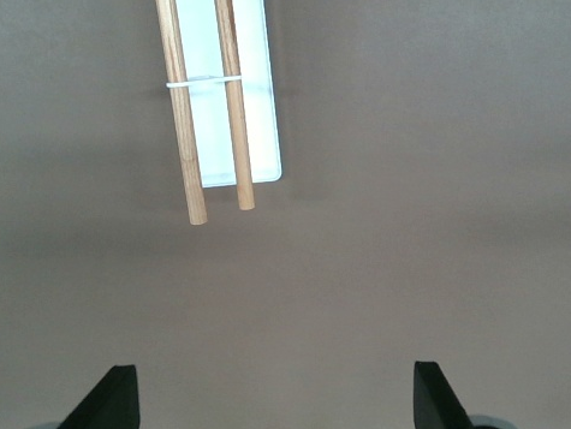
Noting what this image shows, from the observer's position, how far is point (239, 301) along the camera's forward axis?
1.904 ft

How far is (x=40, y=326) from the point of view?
589 mm

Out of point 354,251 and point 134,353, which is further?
point 134,353

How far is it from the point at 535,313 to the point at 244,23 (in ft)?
1.645

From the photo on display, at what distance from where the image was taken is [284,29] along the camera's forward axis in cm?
48.2

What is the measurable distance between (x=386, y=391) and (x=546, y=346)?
22.0 centimetres

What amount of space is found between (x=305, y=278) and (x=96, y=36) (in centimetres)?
35.4

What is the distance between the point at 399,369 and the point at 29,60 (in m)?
0.569

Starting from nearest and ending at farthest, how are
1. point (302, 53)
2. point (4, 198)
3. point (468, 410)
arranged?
point (302, 53) < point (4, 198) < point (468, 410)

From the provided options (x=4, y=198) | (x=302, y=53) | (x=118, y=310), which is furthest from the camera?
(x=118, y=310)

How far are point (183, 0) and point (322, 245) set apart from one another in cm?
30.9

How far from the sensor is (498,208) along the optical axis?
544mm

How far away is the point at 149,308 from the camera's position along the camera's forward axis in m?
0.583

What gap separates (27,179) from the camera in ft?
1.745

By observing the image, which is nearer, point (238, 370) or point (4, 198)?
point (4, 198)

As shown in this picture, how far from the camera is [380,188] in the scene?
53.6cm

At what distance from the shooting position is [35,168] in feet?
1.734

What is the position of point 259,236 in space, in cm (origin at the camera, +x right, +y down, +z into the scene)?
(-3.1, 2.5, 55.4)

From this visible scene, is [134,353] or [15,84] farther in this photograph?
[134,353]

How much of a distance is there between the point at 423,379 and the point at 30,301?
56.3cm

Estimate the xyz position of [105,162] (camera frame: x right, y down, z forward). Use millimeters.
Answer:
(-201, -58, 526)

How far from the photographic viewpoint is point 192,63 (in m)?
0.489

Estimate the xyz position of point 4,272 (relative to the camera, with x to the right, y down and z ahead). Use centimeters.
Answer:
(-33.2, 6.8, 56.6)
